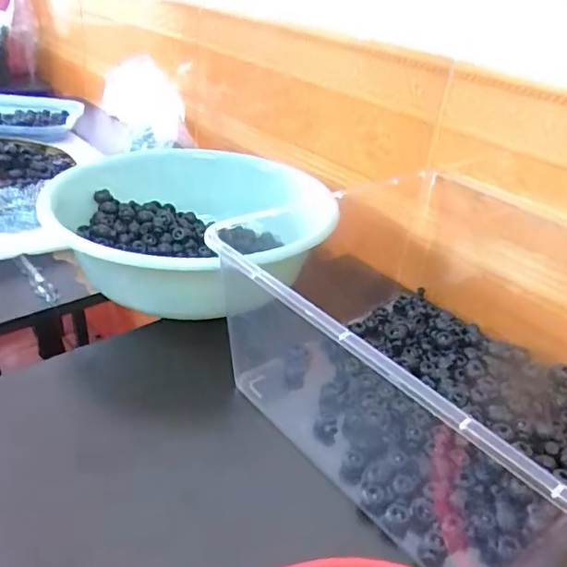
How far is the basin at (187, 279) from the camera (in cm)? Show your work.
Opposite edges: (37, 217), (338, 217)
True size ≈ 32.6 cm
Size in pixels = 338 − 37 = 301 px
Focal length ≈ 510 px
Distance from the camera = focal length × true size ÷ size in pixels = 510 × 32.6 ÷ 301 = 55.2 cm
